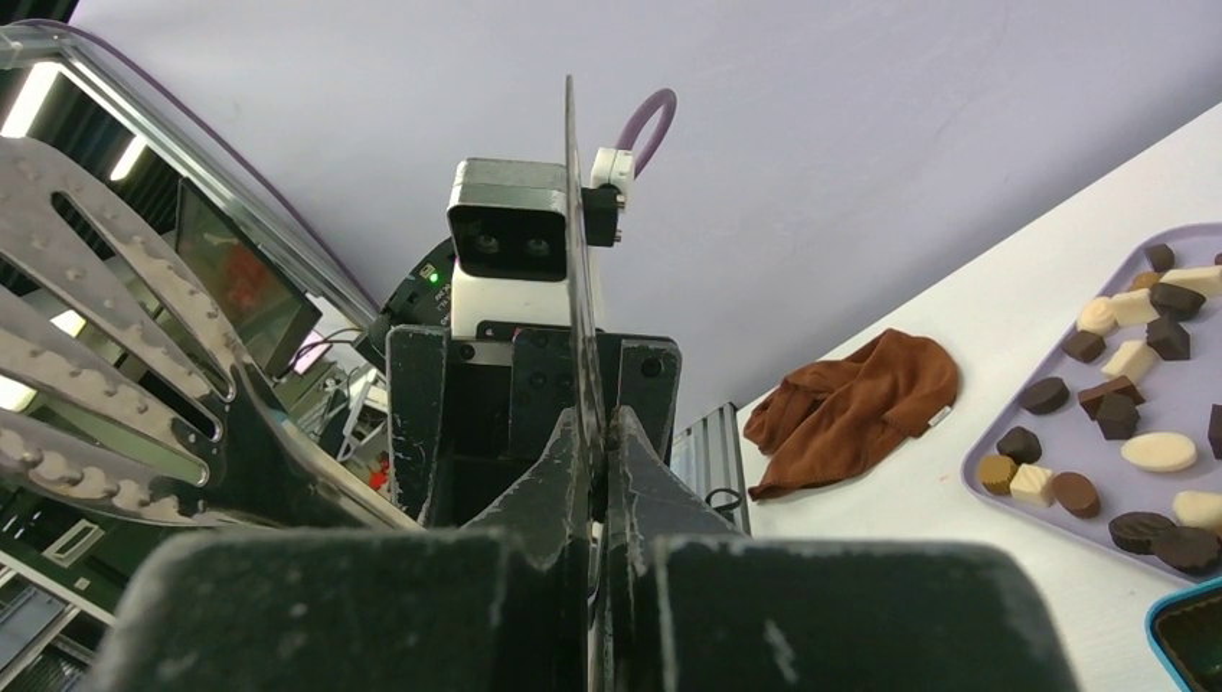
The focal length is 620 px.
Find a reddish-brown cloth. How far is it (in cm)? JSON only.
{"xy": [859, 402], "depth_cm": 64.9}
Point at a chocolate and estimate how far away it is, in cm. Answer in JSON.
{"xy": [1045, 395], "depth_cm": 50.6}
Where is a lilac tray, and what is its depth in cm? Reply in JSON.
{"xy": [1182, 385], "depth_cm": 44.7}
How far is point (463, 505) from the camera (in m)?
0.223
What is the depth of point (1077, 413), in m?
0.492
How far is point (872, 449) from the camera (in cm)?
61.9
